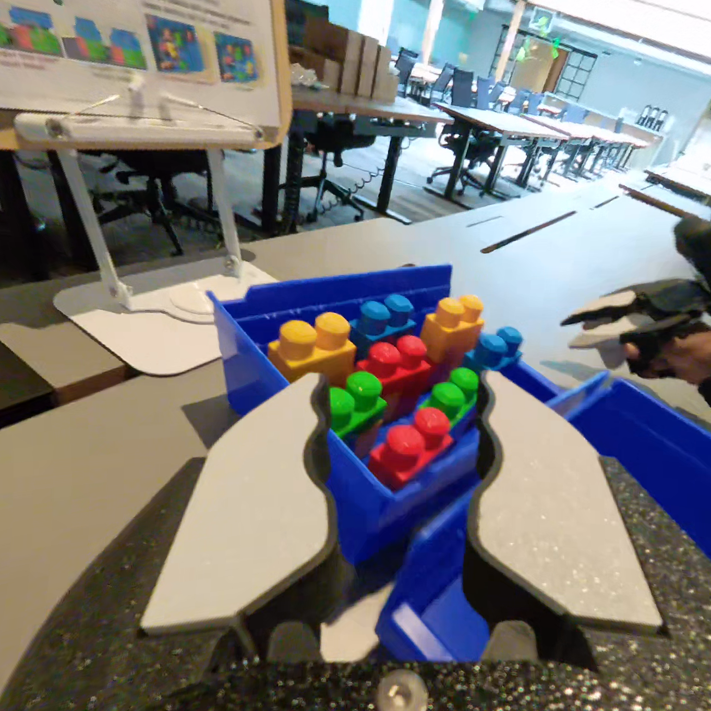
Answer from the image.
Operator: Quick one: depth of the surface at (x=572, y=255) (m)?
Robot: Roughly 1.1 m.
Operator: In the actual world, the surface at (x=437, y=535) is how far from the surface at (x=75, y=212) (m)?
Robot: Roughly 2.1 m.
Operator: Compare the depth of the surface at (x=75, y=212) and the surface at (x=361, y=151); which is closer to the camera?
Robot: The surface at (x=75, y=212).
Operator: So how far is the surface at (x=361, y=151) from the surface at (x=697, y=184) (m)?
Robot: Roughly 3.4 m.
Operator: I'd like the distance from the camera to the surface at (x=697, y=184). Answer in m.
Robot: Roughly 4.0 m.
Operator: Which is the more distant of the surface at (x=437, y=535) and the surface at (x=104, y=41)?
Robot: The surface at (x=104, y=41).
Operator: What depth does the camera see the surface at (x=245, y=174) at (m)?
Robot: Roughly 3.6 m.
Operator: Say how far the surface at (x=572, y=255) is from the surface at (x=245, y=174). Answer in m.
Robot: Roughly 3.0 m.
